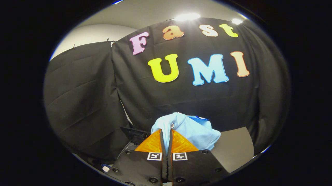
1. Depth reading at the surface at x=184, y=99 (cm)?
85.5
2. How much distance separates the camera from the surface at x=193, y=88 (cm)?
79.3
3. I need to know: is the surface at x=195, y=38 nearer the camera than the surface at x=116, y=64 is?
yes
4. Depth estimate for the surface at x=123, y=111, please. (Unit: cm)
93.1
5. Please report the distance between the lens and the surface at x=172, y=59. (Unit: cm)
76.2
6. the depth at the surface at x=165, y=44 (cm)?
72.1
